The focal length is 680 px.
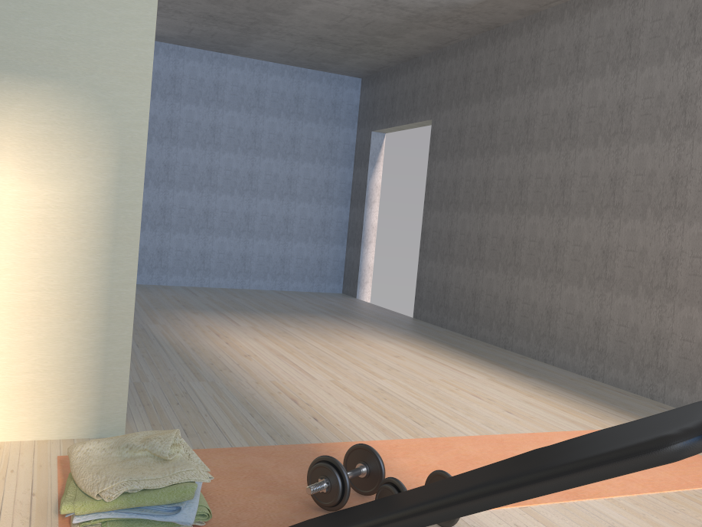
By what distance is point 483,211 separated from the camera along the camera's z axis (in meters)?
6.06

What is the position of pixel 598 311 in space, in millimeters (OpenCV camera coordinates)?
(1714, 331, 4748)

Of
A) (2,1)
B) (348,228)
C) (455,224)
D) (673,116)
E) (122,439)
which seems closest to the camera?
(122,439)

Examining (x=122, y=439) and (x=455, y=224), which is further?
(x=455, y=224)

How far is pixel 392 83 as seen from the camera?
7840 millimetres

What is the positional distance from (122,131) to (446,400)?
224 centimetres

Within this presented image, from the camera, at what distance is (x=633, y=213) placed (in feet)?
14.8

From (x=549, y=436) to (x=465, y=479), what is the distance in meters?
2.07

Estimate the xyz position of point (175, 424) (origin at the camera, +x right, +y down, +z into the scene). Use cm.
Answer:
(-76, 70, 292)

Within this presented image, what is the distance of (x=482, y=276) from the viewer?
6009 millimetres

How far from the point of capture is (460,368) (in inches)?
186

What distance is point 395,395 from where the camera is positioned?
3789 mm

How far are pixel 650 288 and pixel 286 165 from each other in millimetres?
5011

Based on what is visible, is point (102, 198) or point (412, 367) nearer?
point (102, 198)

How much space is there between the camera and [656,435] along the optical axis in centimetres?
104

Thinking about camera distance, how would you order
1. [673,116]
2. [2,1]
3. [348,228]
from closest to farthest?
[2,1]
[673,116]
[348,228]

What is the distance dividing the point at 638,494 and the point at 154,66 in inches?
266

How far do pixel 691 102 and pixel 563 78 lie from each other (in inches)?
48.2

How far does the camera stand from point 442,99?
6.80m

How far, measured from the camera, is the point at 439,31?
247 inches

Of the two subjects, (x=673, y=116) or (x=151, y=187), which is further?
(x=151, y=187)

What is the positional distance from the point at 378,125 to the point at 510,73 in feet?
8.26

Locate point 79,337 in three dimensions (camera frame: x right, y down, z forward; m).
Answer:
(-1.05, 0.29, 2.61)
